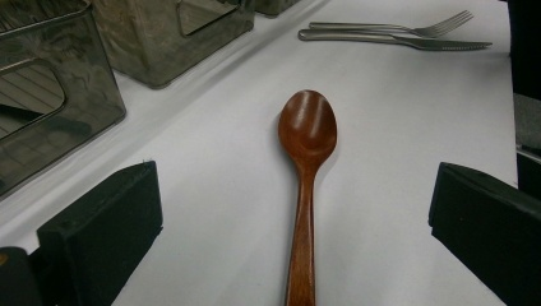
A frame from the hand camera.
[INFO] point x=329, y=58 depth beyond point x=138, y=58 (inches): 2.8
[INFO] true distance point x=138, y=58 to point x=320, y=196 (inches): 6.7
[INFO] point x=177, y=143 z-depth (inches): 7.6
[INFO] point x=65, y=151 vs point x=47, y=242 depth delta (inches): 4.9
[INFO] point x=320, y=196 depth value (inches): 6.8
[INFO] camera depth of point x=180, y=84 (inches): 9.2
